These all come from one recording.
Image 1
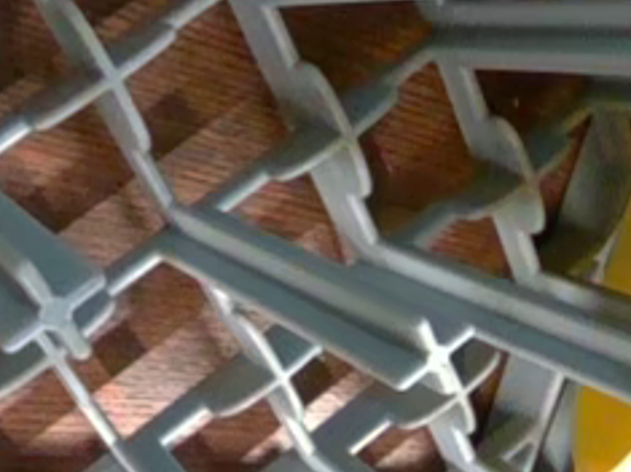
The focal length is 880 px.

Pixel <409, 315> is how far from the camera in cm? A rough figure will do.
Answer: 12
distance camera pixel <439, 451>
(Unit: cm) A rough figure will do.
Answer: 25
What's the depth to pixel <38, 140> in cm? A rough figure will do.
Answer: 17
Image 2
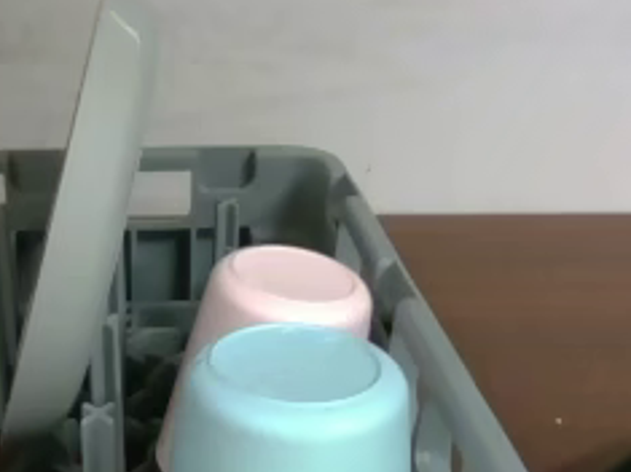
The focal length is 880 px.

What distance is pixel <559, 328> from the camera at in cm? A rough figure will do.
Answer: 51
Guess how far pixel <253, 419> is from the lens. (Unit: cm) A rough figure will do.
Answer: 20
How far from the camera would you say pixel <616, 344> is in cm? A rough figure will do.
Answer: 50
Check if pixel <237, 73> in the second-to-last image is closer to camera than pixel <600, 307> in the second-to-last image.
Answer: no
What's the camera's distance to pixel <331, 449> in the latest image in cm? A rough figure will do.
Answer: 20
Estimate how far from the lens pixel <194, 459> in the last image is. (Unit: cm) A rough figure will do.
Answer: 21
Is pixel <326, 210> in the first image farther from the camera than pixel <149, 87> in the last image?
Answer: no
